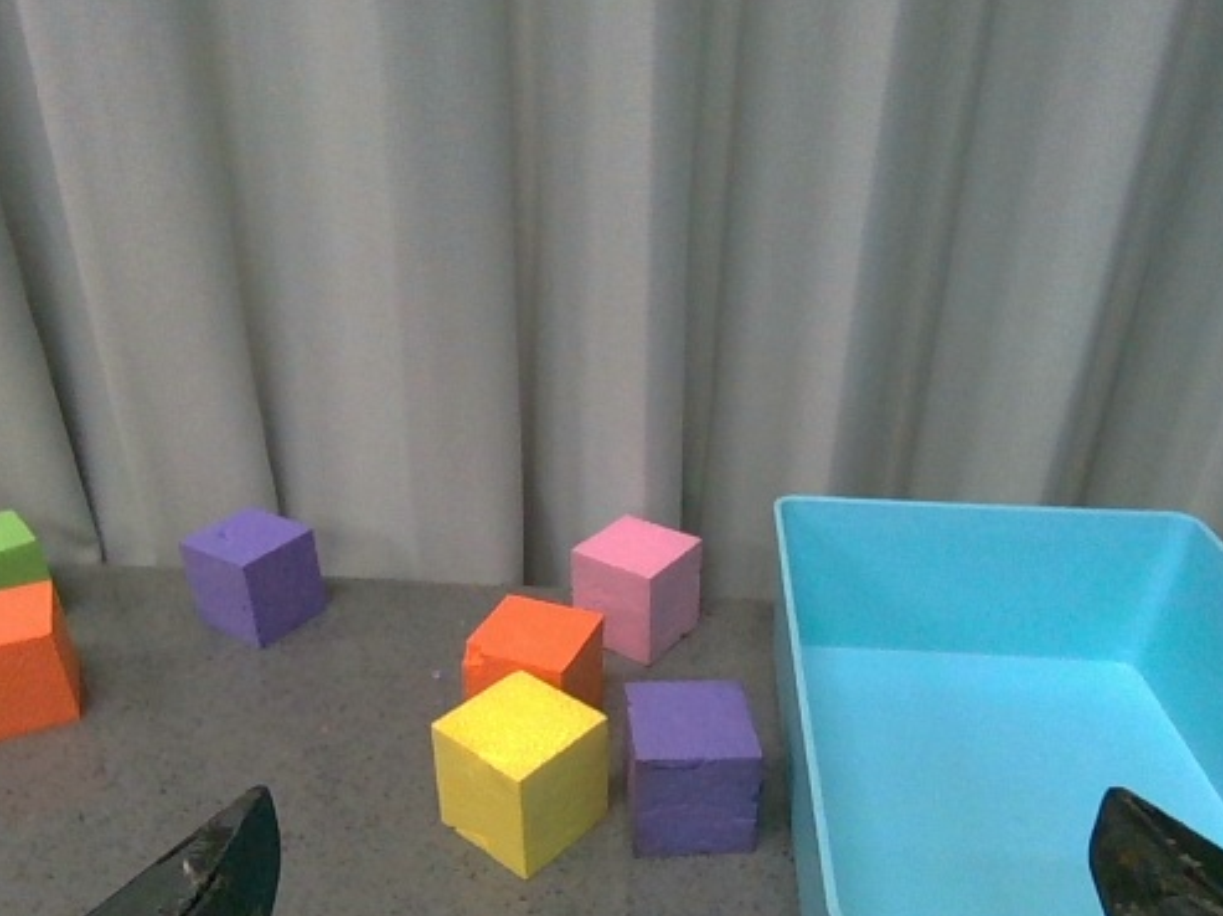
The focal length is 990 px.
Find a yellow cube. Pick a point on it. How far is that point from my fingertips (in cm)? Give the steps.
Where the fingertips would meet: pixel (661, 815), depth ≈ 10.0 cm
Yellow cube: pixel (519, 753), depth ≈ 44.3 cm
Forward = object depth − fingertip depth = 44.3 − 10.0 = 34.3 cm
Right of the fingertips ≈ -3.7 cm
Down from the fingertips ≈ 4.9 cm
Straight-line distance = √(forward² + right² + down²) = √(34.3² + (-3.7)² + 4.9²) = 34.8 cm
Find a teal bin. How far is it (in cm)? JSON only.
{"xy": [988, 666], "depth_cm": 60.7}
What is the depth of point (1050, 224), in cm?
57.1
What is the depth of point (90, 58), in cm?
52.4
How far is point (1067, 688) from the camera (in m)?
0.586
